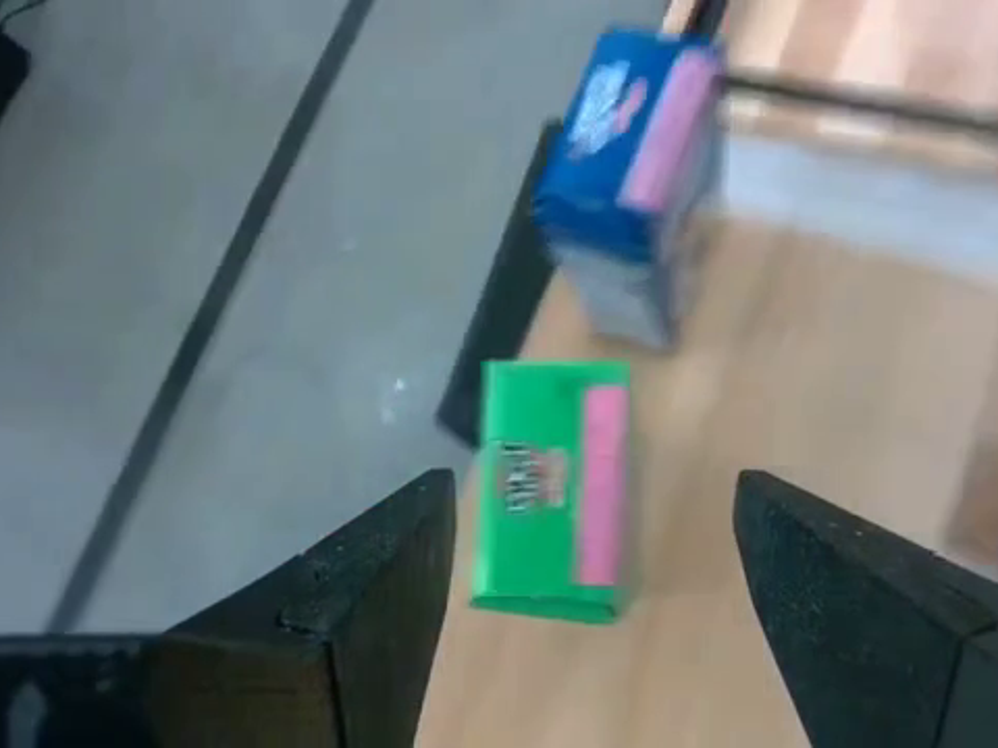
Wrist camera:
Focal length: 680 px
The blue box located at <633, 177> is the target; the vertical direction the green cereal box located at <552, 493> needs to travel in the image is up.
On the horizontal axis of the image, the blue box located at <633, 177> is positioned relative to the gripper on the right.
